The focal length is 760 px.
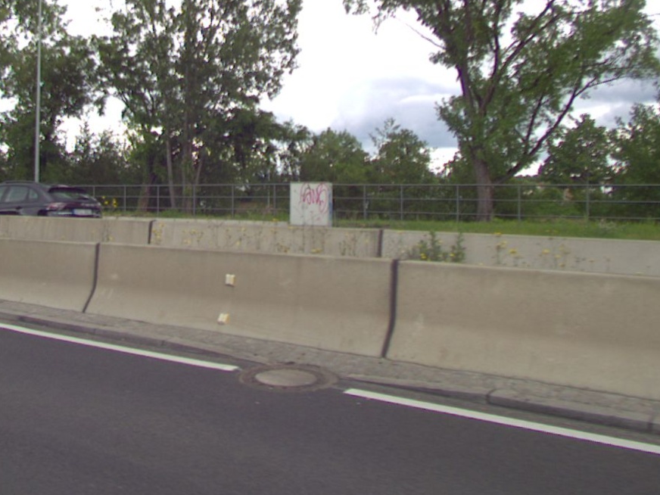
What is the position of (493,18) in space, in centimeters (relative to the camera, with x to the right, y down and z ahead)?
(585, -817, 2853)

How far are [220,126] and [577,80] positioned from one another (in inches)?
592

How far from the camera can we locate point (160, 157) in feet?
120

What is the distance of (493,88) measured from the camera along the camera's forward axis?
95.6 feet

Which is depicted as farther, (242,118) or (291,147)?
(291,147)

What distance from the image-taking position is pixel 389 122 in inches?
1416

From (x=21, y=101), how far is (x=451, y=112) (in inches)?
1203

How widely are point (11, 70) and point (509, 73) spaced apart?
1032 inches

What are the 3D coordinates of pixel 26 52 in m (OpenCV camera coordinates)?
(-20.41, -12.74, 47.67)

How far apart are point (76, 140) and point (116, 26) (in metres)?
14.8

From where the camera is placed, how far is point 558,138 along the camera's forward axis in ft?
102

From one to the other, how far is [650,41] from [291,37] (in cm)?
1505

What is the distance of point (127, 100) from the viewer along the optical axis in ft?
116

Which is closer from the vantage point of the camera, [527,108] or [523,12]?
[527,108]

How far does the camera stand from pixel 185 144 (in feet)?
114

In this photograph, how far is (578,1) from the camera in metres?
28.7

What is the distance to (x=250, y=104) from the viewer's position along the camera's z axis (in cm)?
3335

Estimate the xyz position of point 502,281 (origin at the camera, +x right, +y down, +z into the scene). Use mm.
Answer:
(1231, 228, 5923)

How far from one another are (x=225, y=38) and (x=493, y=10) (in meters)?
15.1

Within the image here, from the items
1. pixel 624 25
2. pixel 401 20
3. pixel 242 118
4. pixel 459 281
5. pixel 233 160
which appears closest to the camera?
pixel 459 281

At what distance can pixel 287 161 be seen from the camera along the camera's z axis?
38926mm

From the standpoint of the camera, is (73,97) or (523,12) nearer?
(523,12)

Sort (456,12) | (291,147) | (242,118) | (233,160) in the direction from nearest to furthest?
(456,12), (242,118), (291,147), (233,160)
